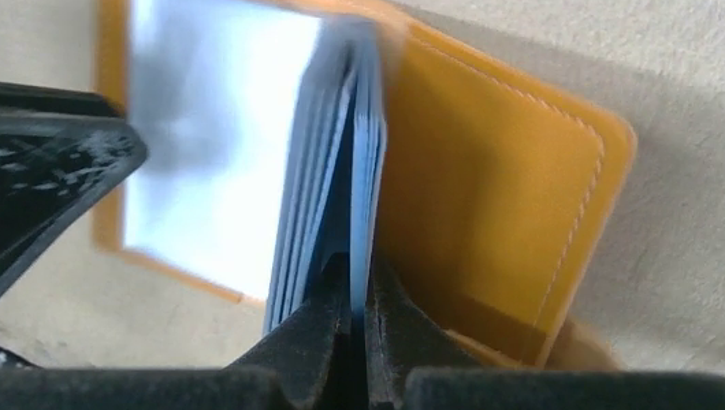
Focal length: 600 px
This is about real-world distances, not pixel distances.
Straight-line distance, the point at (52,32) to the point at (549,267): 18 cm.
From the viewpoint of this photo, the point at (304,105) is 15 cm away.
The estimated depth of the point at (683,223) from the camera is 13 cm.
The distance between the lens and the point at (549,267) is 14 cm.
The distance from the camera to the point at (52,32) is 20 cm.
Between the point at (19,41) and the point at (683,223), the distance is 22 cm.
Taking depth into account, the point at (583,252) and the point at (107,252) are 18 cm apart.
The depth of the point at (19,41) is 21 cm.
